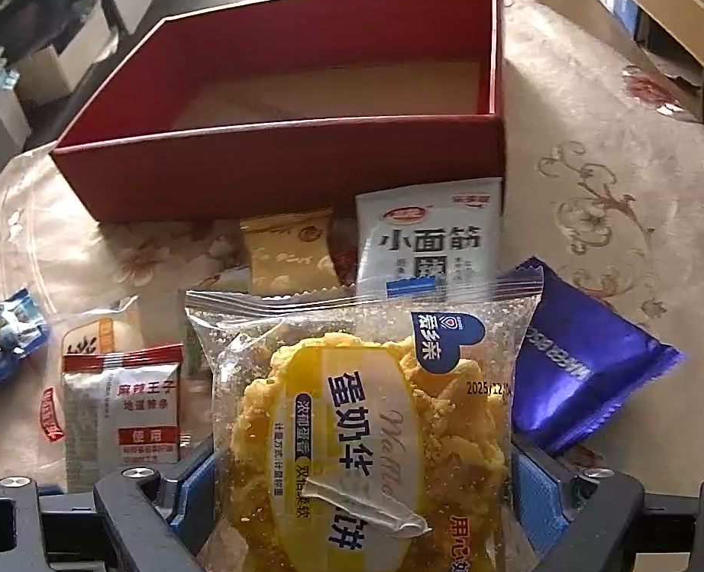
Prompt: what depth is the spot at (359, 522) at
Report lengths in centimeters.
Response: Approximately 10.8 cm.

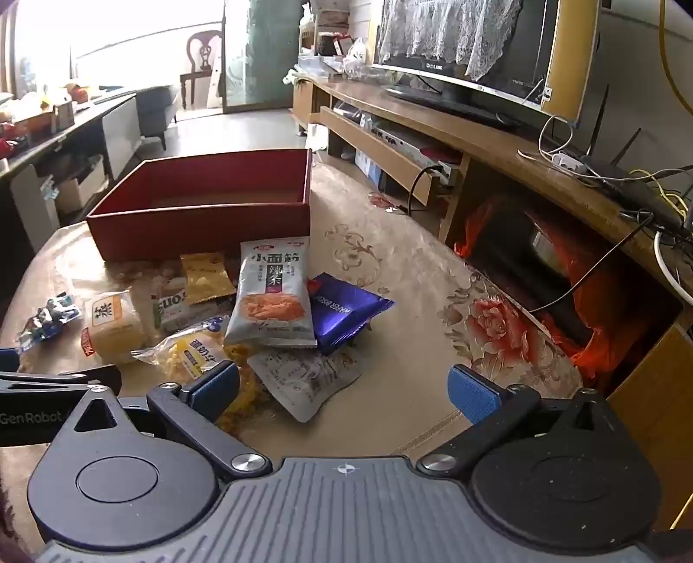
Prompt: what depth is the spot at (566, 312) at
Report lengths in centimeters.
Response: Approximately 38.5 cm.

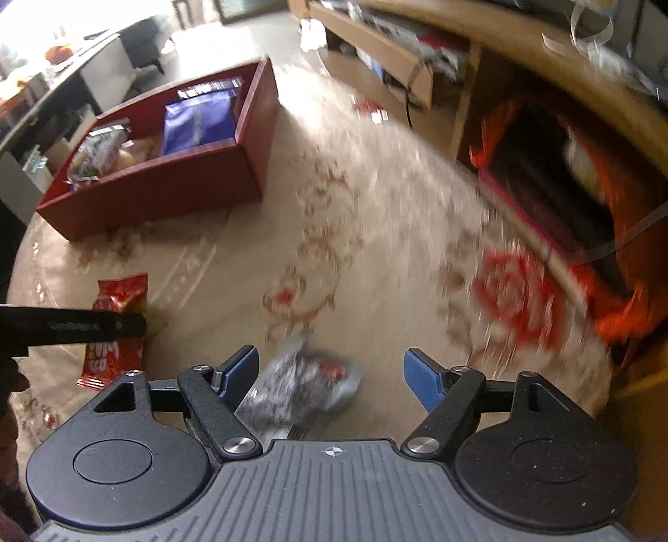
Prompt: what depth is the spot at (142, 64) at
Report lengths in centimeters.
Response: Approximately 109.1 cm.

